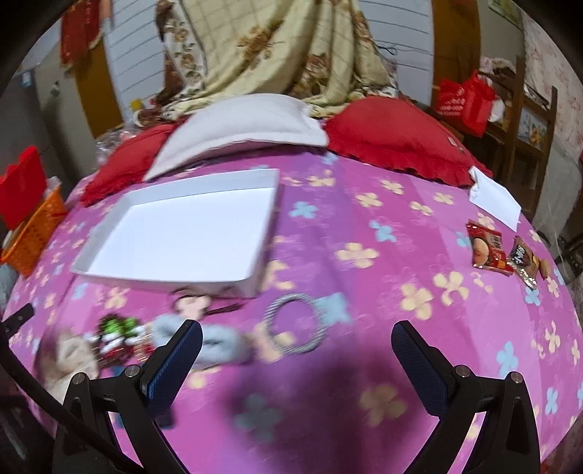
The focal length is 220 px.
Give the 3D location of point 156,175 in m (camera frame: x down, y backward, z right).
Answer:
(-0.195, -0.430, -0.322)

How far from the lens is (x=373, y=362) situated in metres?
0.167

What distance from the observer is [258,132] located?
39.5 cm

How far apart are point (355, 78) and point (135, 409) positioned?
3.773ft

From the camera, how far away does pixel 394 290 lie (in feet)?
0.686

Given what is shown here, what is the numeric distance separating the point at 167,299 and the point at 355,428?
23.1cm

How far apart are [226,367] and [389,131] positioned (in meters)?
0.465

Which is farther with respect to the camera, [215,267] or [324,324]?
[215,267]

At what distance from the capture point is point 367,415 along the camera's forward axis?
13.8cm

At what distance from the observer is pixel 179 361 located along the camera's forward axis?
8.1 cm

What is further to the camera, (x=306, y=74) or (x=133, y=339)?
(x=306, y=74)

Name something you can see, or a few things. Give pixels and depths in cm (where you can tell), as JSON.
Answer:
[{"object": "white paper", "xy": [495, 199]}, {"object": "pinkish figure charm", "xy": [191, 305], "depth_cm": 21.5}, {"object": "white pillow", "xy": [244, 126], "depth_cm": 39.2}, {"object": "pink flowered bedsheet", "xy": [382, 274], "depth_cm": 22.4}, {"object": "orange basket", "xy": [34, 233]}, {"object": "striped bangle", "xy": [297, 323]}]

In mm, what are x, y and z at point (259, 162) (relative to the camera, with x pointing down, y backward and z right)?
(-194, -420, -68)

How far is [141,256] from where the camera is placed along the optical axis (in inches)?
10.79

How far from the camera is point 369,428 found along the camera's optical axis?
13.0 cm

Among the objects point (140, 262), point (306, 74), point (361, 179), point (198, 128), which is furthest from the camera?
point (306, 74)

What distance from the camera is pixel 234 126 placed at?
0.393m

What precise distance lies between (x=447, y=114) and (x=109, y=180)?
54.47 inches
